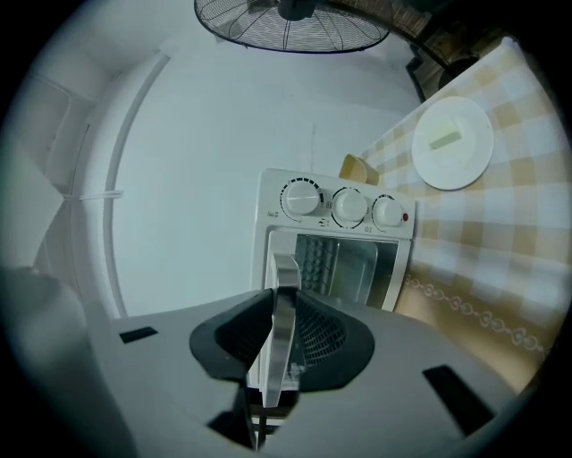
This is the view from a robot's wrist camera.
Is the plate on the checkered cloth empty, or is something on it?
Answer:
The plate has a pale yellowish-green block-like item on it.
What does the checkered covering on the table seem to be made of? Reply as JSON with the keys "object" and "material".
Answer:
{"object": "checkered table covering", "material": "fabric or plastic-coated cloth"}
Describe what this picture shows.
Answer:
A gripper is at the handle of a white toaster oven with three knobs, beside a table with a checkered cloth and a white plate, with a black fan near the top of the view.
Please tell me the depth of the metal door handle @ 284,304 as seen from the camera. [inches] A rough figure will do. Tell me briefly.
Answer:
From where the picture was taken, the metal door handle @ 284,304 is about 4 inches away.
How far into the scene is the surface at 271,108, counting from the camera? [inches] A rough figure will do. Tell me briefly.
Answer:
The distance from the camera to the surface at 271,108 is 19 inches.
